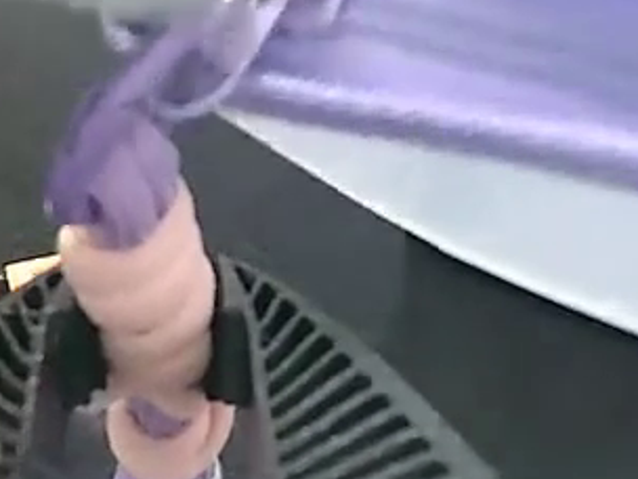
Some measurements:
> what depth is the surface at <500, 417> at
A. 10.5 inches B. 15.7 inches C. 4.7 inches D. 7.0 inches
A.
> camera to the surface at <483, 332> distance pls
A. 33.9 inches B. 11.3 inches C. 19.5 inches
B.
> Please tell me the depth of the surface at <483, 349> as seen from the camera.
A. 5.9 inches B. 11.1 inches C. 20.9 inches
B.
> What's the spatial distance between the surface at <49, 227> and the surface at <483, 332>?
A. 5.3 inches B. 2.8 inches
A.
